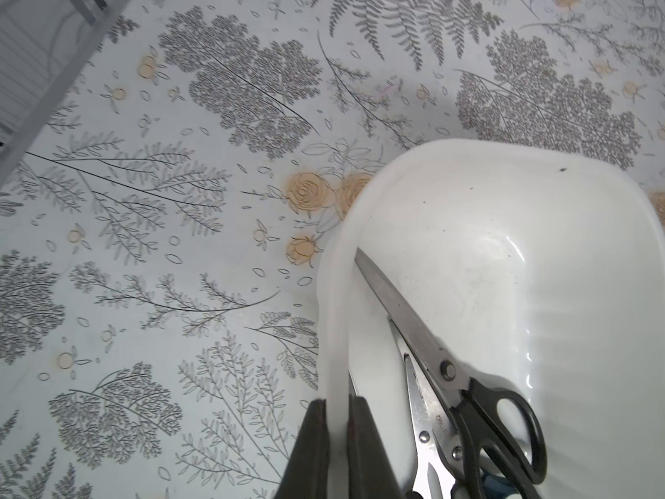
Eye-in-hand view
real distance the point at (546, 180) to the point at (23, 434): 0.301 m.
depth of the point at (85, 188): 0.185 m.
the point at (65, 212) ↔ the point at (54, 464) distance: 0.140 m.
